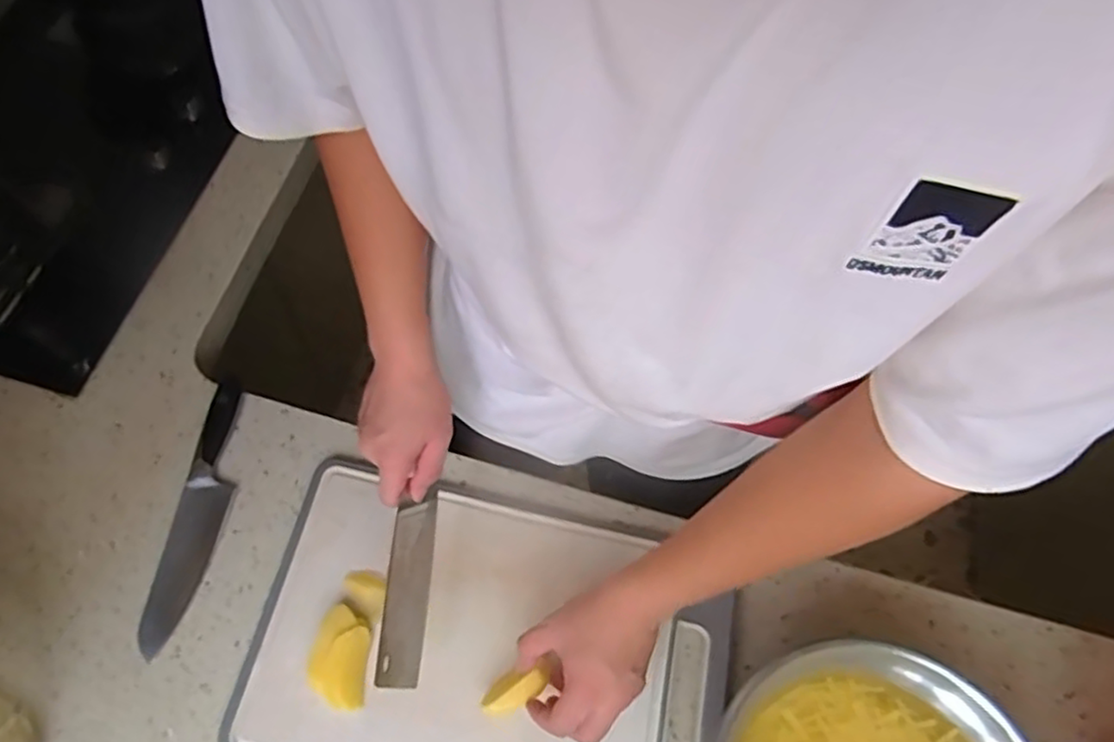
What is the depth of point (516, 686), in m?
0.582
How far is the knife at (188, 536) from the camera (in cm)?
69.0
